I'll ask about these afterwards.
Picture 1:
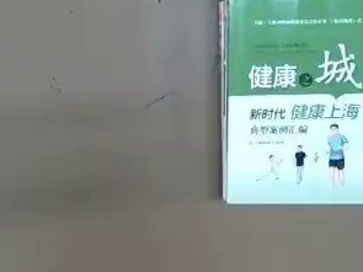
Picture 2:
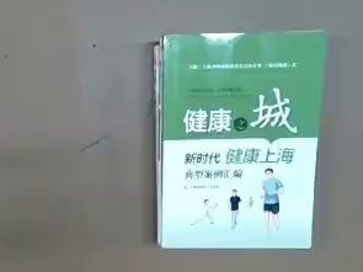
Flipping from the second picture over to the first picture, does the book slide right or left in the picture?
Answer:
right
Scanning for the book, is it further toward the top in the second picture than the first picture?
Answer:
no
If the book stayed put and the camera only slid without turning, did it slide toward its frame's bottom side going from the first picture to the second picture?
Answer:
no
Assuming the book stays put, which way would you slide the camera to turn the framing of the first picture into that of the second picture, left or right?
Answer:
right
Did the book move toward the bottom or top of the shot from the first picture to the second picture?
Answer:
bottom
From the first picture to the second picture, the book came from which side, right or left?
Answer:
right
